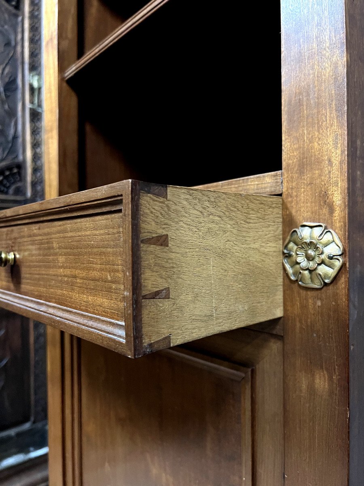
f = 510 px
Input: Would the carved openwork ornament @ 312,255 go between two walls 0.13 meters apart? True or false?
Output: true
